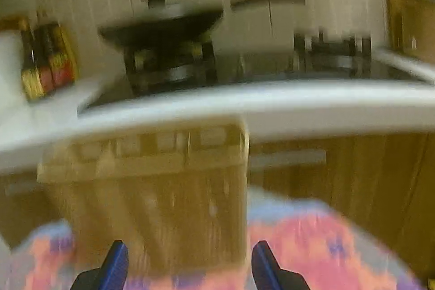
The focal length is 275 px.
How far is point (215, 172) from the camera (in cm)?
20.3
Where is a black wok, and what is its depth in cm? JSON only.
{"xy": [162, 25], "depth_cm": 48.3}
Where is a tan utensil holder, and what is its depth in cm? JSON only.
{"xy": [158, 200], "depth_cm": 22.1}
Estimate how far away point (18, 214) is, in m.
0.546
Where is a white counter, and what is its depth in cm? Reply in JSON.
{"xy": [238, 106], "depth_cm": 36.6}
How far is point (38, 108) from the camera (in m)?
0.642
